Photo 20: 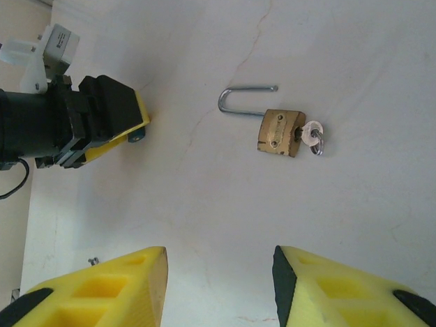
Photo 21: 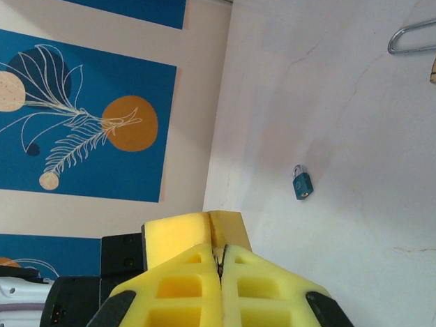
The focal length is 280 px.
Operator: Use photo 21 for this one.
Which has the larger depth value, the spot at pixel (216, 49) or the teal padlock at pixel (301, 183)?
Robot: spot at pixel (216, 49)
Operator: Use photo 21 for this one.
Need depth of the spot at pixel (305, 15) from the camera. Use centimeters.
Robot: 38.0
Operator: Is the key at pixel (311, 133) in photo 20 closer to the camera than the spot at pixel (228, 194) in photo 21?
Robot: yes
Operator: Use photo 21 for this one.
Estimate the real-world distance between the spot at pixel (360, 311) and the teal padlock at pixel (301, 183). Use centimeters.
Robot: 14.0
